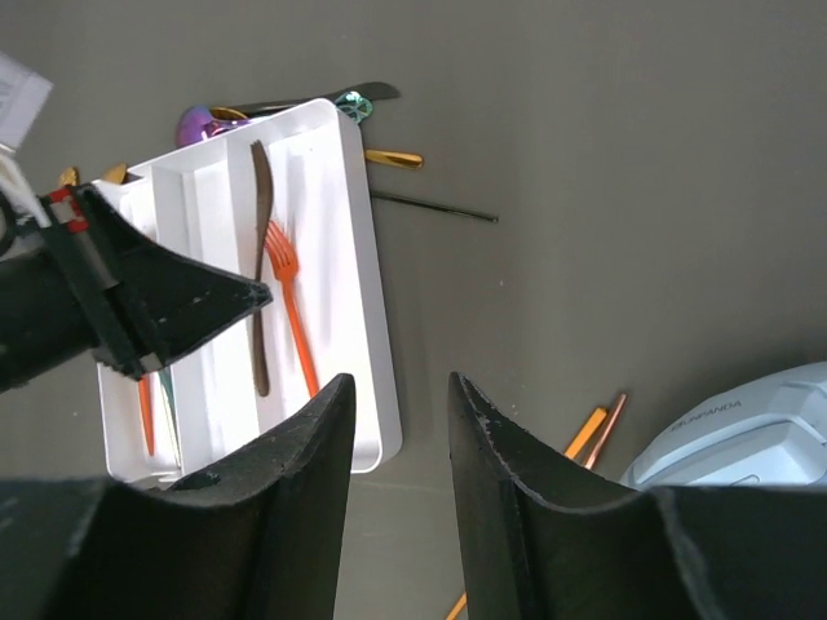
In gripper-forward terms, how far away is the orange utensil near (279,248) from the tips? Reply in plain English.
In the pointing direction, the distance still to close between the jaws and the orange utensil near (279,248) is 0.220 m.
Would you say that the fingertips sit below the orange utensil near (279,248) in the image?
Yes.
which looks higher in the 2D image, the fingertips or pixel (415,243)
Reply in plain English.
In the 2D image, pixel (415,243) appears higher than the fingertips.
